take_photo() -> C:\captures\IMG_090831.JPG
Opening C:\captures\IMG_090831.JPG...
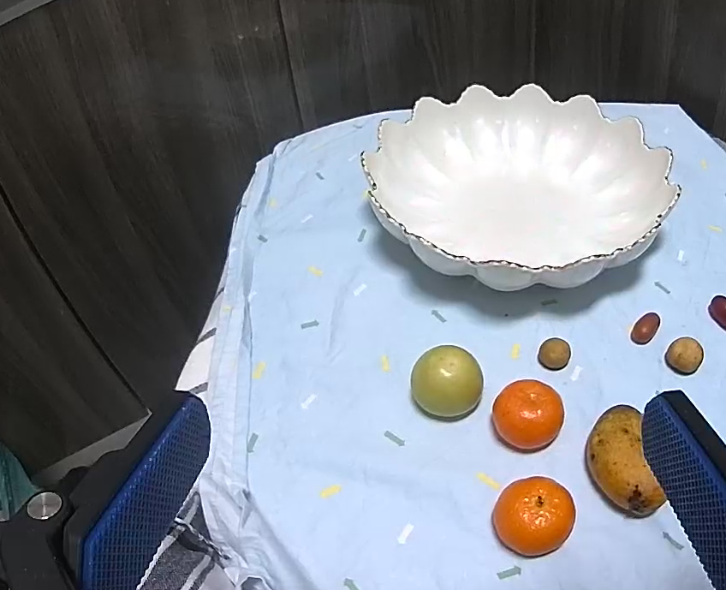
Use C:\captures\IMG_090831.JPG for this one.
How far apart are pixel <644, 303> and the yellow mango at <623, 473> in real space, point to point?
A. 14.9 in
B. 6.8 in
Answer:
B
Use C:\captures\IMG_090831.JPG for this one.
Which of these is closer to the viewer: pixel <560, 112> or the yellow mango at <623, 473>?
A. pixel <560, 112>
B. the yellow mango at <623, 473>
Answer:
B
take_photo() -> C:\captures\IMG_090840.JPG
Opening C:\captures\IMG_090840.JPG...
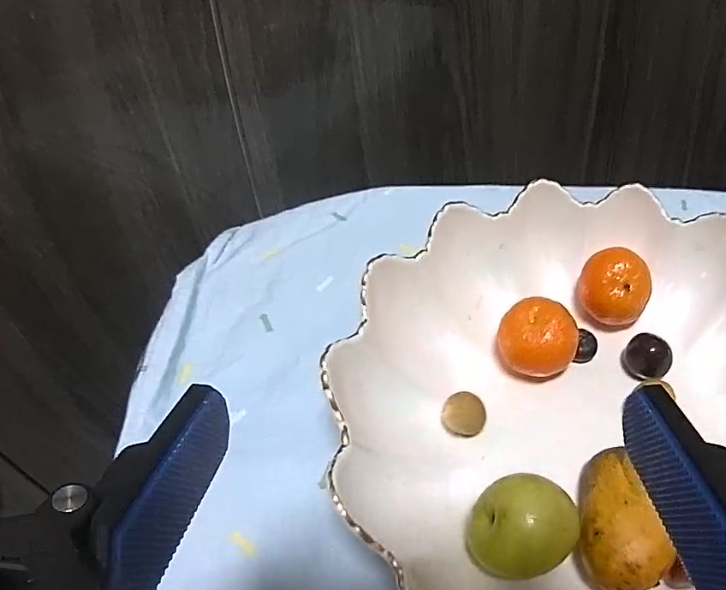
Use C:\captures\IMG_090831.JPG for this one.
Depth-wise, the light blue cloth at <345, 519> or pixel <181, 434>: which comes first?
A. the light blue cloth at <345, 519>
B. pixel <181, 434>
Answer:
B
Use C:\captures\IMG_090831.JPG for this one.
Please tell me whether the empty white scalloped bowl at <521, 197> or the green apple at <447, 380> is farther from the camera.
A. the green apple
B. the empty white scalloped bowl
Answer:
B
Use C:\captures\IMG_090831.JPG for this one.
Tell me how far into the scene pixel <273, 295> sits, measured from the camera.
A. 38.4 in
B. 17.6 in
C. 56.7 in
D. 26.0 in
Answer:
B
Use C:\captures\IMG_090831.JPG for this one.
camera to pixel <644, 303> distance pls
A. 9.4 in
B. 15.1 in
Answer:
B
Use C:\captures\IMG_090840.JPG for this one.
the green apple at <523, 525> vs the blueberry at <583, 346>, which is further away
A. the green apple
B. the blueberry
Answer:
B
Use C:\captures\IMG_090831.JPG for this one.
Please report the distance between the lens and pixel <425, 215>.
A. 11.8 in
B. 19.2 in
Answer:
B
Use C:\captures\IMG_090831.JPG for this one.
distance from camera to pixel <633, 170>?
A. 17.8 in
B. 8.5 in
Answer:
A
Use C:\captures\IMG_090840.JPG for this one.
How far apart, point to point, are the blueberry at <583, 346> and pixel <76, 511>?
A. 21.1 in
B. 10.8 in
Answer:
B
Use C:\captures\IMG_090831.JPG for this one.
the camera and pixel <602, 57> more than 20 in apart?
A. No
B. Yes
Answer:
B
